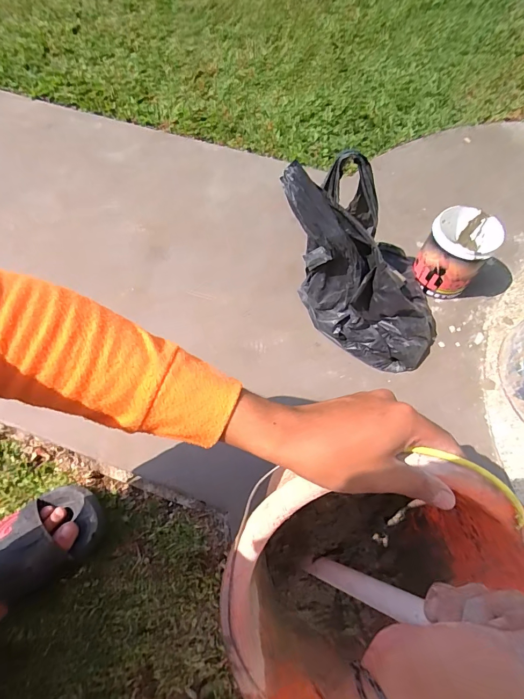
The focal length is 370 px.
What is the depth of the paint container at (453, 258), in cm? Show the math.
Edge pixels: (491, 215), (426, 294)
Physical size ≈ 18.7 cm
Size in the image = √((491 - 426)² + (294 - 215)²) = 102 px
Depth = focal length × physical size / size in the image = 370 × 18.7 / 102 = 67.8 cm
